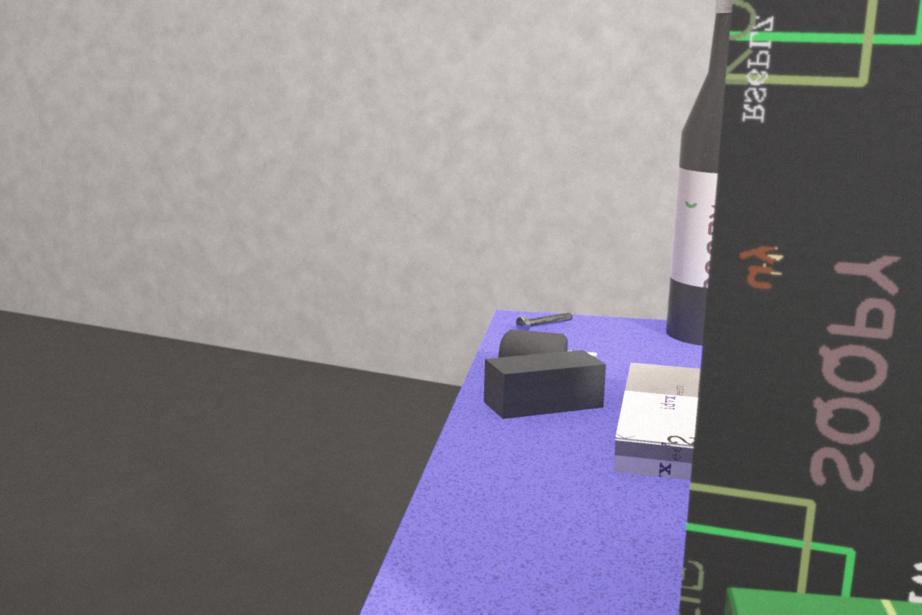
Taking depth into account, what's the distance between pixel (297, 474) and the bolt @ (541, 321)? Around 2.03m.
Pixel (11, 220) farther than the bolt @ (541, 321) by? Pixel (11, 220) is 3.26m farther back.
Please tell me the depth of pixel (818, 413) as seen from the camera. Approximately 0.24m.
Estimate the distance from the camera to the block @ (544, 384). It's roughly 0.55m from the lens.
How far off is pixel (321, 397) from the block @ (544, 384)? My estimate is 2.71m.
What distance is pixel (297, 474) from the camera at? Roughly 2.64m from the viewpoint.
